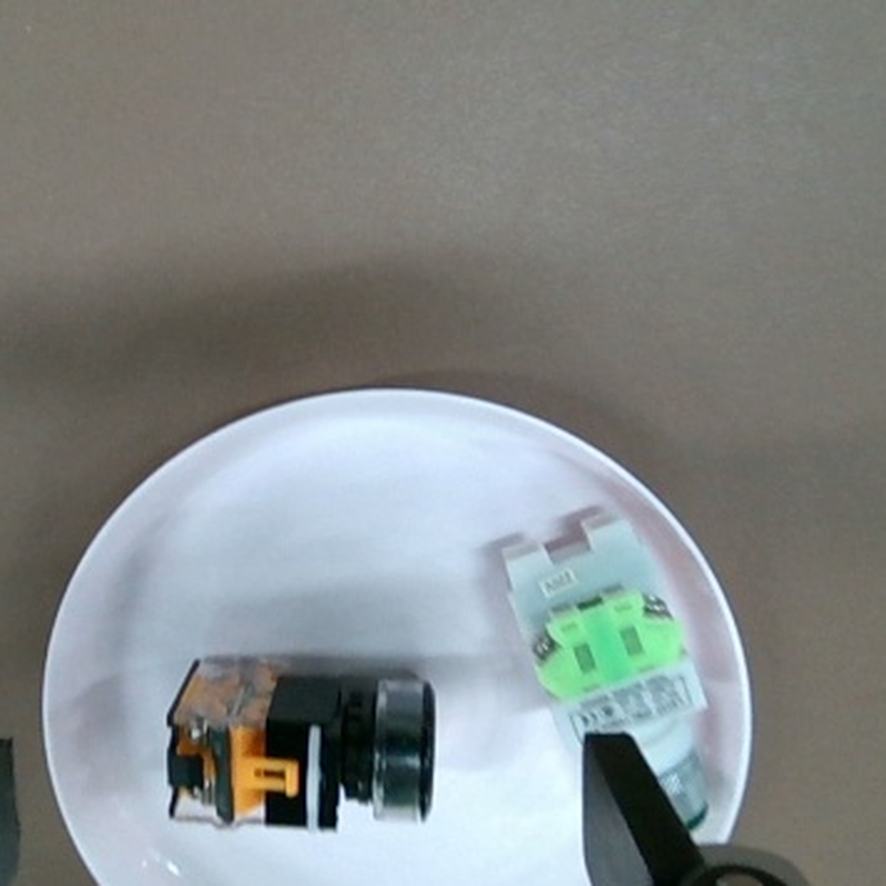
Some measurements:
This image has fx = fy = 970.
1. Please estimate the fingertips' distance from the plate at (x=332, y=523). (in millimetres) Roughly is fine. Answer in JSON.
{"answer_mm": 97}
